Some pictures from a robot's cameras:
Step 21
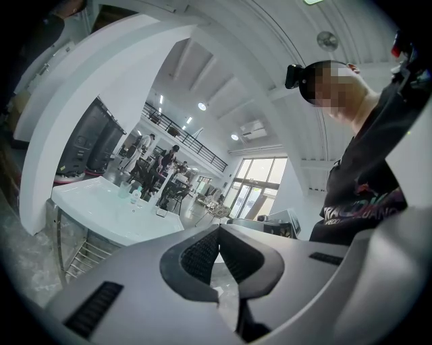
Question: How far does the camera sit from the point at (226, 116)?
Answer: 550cm.

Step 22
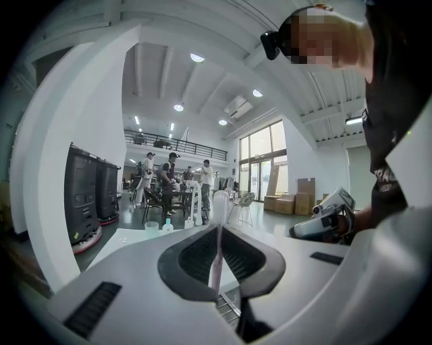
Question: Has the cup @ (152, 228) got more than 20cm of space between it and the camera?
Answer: Yes.

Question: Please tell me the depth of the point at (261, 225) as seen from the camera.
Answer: 215cm.

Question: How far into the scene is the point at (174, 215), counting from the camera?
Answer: 225cm.

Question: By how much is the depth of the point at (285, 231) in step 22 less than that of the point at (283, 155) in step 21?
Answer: 295cm.

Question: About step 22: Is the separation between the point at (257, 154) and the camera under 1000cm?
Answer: Yes.

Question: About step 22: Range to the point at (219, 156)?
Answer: 691cm.

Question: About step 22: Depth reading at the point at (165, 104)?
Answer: 459cm.

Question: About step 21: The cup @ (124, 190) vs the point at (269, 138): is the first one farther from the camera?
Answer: No.

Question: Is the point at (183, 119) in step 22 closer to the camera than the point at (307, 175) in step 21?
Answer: No.

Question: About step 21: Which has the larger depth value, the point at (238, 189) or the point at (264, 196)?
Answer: The point at (238, 189).

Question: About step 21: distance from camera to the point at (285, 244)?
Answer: 6cm.

